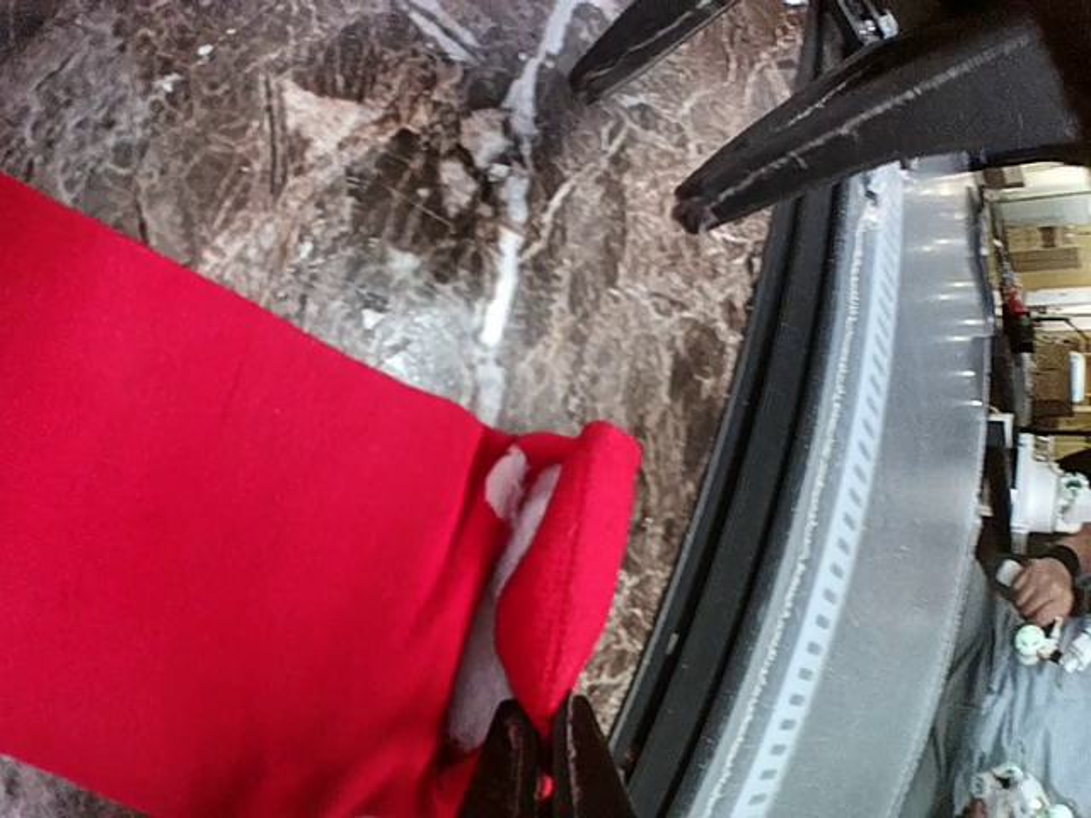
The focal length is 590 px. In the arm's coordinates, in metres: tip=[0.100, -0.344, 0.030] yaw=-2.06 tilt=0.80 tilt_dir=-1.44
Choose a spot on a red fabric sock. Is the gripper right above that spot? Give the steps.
Red fabric sock: at (256, 535)
Where the gripper would land: (494, 689)
Error right in the image ≈ -0.041 m
Error up in the image ≈ 0.034 m
Image right, in the arm's axes = (cos(yaw), sin(yaw)) = (cos(-2.06), sin(-2.06)) = (-0.470, -0.883)
Image up, in the arm's axes = (-sin(yaw), cos(yaw)) = (0.883, -0.470)
Move = error right × image right + error up × image up = -0.041 × (-0.470, -0.883) + 0.034 × (0.883, -0.470) = (0.049, 0.020) m
Goal = tip + move = (0.100, -0.344) + (0.049, 0.020) = (0.149, -0.324) m
Distance to move = √(0.049² + 0.020²) = 0.053 m
Lined up (within 0.02 m)? 0.053 ≥ 0.02, so no
